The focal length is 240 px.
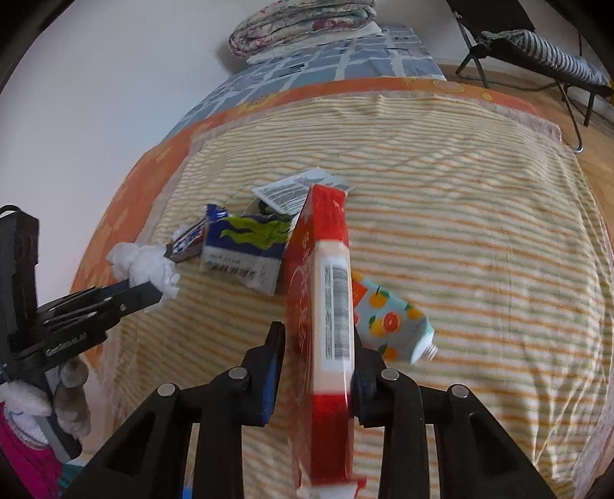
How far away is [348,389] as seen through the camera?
7.3 cm

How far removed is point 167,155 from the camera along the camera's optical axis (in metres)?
0.521

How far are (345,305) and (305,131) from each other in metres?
0.267

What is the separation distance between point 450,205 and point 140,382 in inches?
14.08

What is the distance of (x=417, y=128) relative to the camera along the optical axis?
0.231m

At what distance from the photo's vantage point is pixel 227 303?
0.196 meters

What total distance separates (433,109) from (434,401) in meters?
0.323

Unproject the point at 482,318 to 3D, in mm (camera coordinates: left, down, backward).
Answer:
(-119, 44, -124)

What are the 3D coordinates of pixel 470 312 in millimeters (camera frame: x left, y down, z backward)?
(-111, 40, -130)

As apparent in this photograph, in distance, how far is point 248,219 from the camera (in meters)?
0.192

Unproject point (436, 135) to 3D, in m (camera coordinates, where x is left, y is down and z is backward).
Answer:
(-0.144, -0.130, -0.217)

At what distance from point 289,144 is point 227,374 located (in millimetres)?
274

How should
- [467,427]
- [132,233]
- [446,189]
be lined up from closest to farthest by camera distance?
[467,427]
[446,189]
[132,233]

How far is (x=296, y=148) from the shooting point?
0.893 feet

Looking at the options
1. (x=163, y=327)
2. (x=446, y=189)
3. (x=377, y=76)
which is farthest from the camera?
(x=377, y=76)

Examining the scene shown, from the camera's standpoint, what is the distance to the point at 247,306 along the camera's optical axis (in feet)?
0.615

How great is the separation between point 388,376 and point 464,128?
28.5 centimetres

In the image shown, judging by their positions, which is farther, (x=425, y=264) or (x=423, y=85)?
(x=423, y=85)

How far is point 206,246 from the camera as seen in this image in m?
0.201

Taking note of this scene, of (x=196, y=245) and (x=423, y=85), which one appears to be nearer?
(x=196, y=245)

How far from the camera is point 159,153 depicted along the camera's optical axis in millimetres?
587

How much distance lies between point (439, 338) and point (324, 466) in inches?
4.32

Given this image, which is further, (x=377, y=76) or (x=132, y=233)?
(x=377, y=76)
